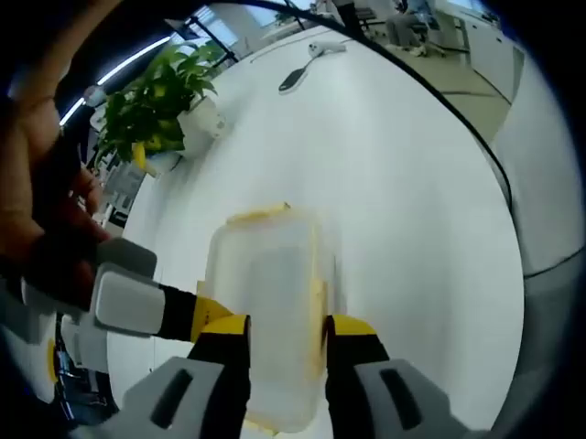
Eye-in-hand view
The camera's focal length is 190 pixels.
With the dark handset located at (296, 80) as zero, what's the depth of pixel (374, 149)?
-17.3 centimeters

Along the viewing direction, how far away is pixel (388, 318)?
14.0 centimeters

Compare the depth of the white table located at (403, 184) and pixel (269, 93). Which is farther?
pixel (269, 93)

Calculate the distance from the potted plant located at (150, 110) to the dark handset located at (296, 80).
35.7 centimeters

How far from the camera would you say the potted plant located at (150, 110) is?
28.0 centimeters

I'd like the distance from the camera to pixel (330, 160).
24.0 centimeters

